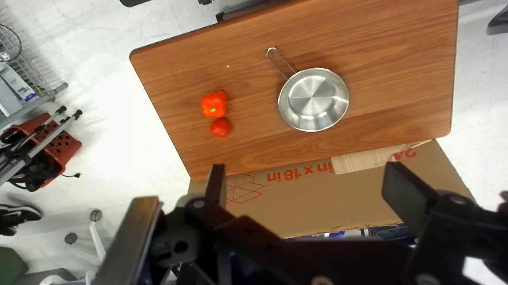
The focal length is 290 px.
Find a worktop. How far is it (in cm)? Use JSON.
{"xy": [377, 59], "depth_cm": 54.0}
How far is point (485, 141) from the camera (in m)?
1.484
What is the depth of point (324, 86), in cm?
56.8
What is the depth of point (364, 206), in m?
0.583
